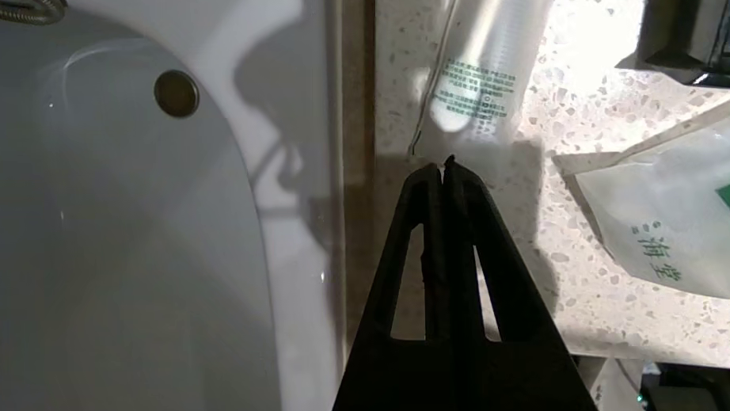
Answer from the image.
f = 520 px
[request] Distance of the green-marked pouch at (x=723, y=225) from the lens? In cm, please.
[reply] ~15.5 cm.
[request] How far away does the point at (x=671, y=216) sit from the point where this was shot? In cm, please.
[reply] ~15.8 cm.
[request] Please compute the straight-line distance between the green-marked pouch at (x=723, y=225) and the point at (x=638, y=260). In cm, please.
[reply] ~2.8 cm.
